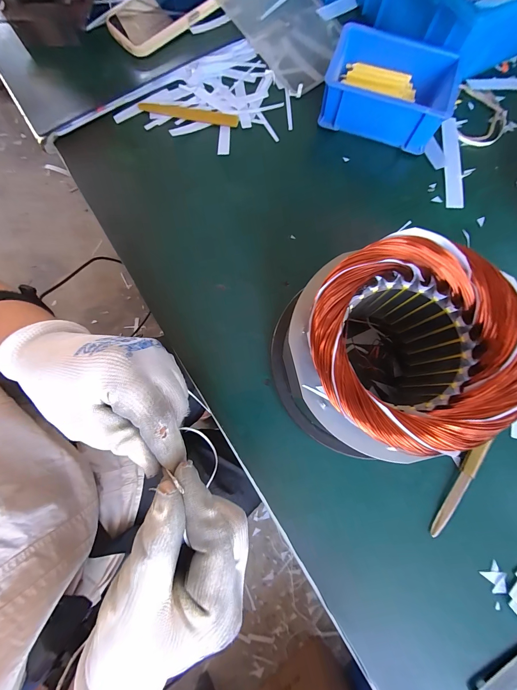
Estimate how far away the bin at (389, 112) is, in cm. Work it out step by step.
Opposite edges: (327, 69), (454, 107)
Real size ≈ 16.1 cm
Apparent size = √((454 - 327)² + (107 - 69)²) = 133 px
Focal length ≈ 280 px
Depth = focal length · real size / apparent size = 280 · 16.1 / 133 = 33.9 cm
